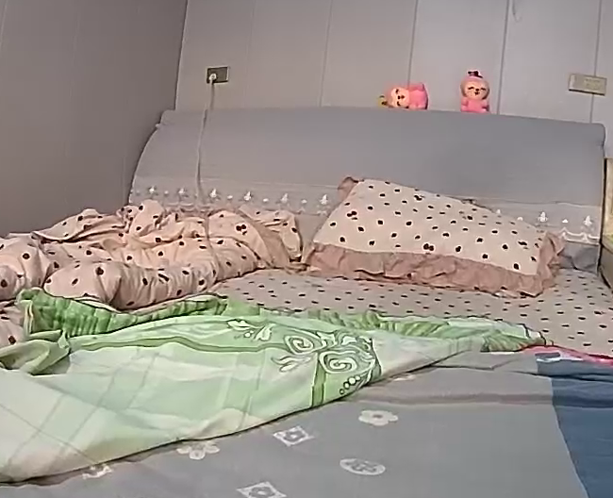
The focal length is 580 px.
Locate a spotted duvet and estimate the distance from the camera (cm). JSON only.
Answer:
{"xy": [34, 276], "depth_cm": 125.1}

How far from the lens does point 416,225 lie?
5.992ft

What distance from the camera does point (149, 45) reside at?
2590mm

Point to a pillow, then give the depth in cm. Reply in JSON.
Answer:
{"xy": [430, 239], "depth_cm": 176.5}

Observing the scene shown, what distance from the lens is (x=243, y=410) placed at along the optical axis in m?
0.677

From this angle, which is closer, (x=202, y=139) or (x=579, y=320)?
(x=579, y=320)

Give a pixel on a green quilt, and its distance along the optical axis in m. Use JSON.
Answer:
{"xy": [146, 389], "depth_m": 0.742}

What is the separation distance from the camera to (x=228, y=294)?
1.531m

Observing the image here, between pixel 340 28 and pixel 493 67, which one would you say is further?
pixel 340 28

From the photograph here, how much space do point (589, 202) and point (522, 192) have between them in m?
0.252

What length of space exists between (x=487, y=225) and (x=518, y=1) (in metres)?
1.165

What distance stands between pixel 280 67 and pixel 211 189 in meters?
0.699

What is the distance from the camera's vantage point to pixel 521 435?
599mm

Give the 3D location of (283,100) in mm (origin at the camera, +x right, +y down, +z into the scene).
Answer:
(-134, -693, 2674)

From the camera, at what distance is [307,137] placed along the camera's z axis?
2377 mm

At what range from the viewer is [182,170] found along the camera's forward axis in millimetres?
2505

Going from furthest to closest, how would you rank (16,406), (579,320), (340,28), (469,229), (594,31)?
(340,28) > (594,31) > (469,229) > (579,320) > (16,406)

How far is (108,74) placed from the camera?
2.345m

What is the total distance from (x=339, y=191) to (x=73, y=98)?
45.43 inches

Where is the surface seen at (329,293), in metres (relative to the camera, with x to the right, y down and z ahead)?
(0.062, 0.119, 1.548)
